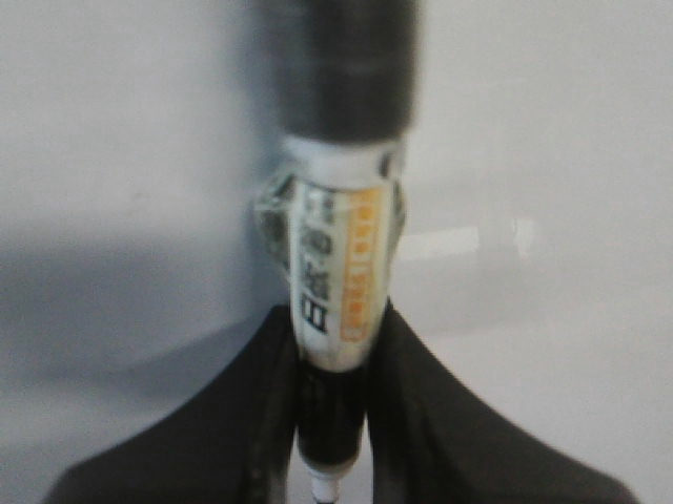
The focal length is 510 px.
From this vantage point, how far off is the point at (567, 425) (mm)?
Its depth is about 169mm.

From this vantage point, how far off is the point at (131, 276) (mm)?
Its depth is about 110mm.

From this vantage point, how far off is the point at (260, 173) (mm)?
Its depth is about 104mm.

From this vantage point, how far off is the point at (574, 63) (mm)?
Its depth is about 108mm.

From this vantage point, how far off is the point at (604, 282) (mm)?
Its depth is about 140mm.

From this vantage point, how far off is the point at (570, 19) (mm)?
Its depth is about 104mm.

